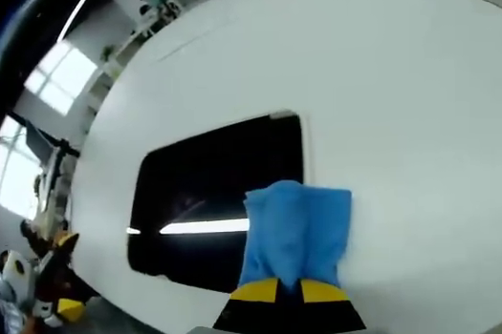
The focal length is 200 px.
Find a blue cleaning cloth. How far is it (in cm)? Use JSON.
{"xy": [300, 222], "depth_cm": 11.4}
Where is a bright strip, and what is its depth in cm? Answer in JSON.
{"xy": [232, 225], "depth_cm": 16.2}
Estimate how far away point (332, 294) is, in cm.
8.7
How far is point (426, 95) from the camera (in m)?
0.14
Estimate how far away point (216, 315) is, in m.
0.14
